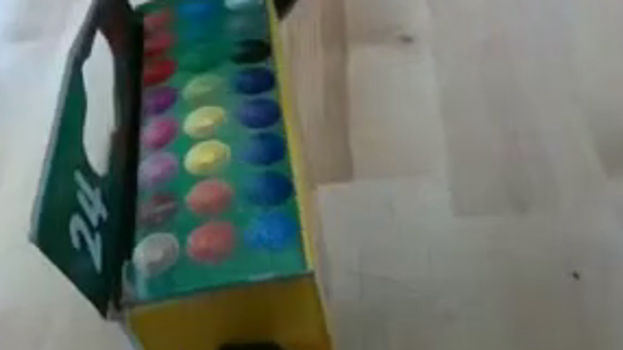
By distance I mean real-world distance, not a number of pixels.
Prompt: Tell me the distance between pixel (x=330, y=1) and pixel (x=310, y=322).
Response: Approximately 24.1 cm.

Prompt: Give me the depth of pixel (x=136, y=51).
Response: Approximately 12.7 cm.

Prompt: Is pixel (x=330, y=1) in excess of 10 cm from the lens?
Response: Yes.

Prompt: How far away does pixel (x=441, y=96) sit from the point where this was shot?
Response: Approximately 26.3 cm.

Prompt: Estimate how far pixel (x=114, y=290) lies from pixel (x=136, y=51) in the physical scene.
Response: Approximately 4.9 cm.

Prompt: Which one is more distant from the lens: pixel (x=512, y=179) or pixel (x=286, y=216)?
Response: Pixel (x=512, y=179).

